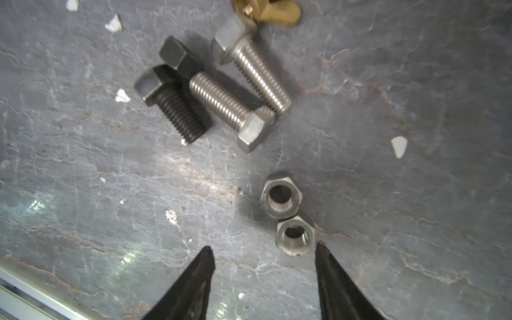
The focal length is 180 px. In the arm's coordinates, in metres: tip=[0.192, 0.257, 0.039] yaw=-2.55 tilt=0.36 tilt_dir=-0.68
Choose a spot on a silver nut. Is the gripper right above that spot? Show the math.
Silver nut: at (295, 239)
Spot straight below the gripper: (271, 227)
Error right in the image ≈ 0.016 m
Error up in the image ≈ -0.005 m
Image right, in the arm's axes = (cos(yaw), sin(yaw)) = (cos(-2.55), sin(-2.55)) = (-0.830, -0.558)
Image up, in the arm's axes = (-sin(yaw), cos(yaw)) = (0.558, -0.830)
Move = error right × image right + error up × image up = 0.016 × (-0.830, -0.558) + (-0.005) × (0.558, -0.830) = (-0.016, -0.005) m
New position = tip + move = (0.192, 0.257) + (-0.016, -0.005) = (0.176, 0.252) m
Distance to move = √((-0.016)² + (-0.005)²) = 0.017 m
Lined up (within 0.02 m)? 0.017 < 0.02, so yes
